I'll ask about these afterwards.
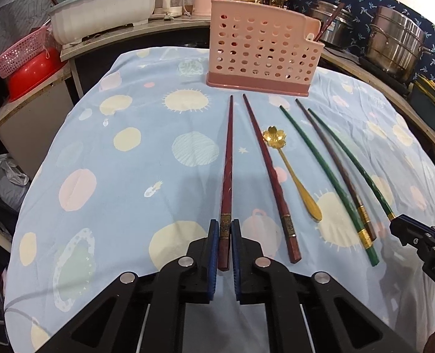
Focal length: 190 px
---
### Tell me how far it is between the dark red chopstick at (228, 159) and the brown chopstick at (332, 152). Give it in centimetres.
Approximately 13.3 cm.

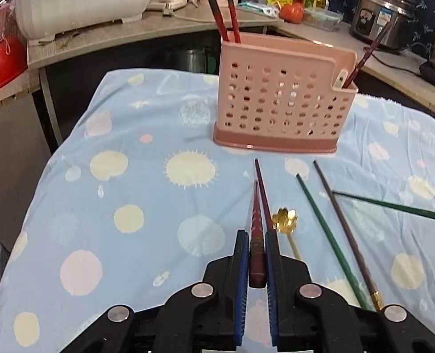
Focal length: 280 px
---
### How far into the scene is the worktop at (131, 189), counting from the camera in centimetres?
Approximately 31.2 cm.

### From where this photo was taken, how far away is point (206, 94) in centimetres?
Approximately 46.4 cm.

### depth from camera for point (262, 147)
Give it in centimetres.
Approximately 37.8 cm.

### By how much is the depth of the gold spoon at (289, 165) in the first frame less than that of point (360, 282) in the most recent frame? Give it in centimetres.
4.6 cm.

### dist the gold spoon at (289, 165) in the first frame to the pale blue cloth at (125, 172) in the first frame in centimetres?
Approximately 16.5 cm.

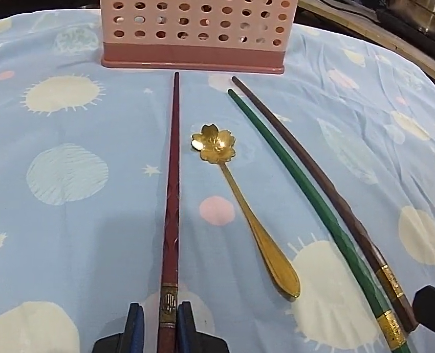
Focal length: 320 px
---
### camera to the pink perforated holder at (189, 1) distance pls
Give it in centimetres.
Approximately 24.6 cm.

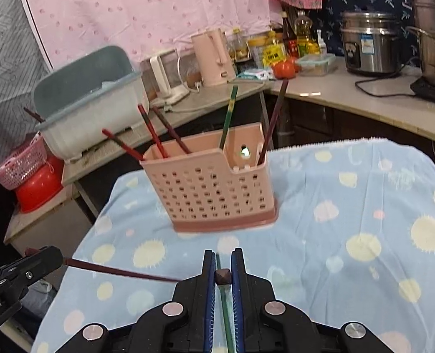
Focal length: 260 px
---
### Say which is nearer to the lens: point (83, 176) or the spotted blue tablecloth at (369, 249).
The spotted blue tablecloth at (369, 249).

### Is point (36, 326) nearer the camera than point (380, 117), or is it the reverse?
Point (380, 117).

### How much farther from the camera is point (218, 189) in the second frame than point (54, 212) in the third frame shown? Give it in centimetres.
17.6 cm.

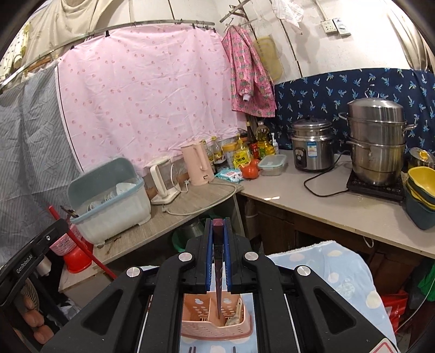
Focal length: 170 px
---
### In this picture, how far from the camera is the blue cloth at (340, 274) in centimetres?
Approximately 28.9 cm.

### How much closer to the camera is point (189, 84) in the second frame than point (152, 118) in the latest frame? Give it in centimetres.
38.5 cm.

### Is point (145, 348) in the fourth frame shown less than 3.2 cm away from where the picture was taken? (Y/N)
N.

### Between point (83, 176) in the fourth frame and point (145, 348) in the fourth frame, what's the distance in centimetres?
Approximately 76.3 cm.

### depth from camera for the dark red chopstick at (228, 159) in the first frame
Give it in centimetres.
Approximately 18.9 cm.

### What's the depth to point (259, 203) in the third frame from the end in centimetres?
Approximately 17.5 cm.

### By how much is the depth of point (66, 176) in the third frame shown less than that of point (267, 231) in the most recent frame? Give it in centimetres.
84.0 cm.

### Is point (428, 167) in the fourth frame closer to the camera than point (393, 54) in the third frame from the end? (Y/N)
Y.

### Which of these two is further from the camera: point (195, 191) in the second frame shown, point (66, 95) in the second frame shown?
Point (66, 95) in the second frame shown.

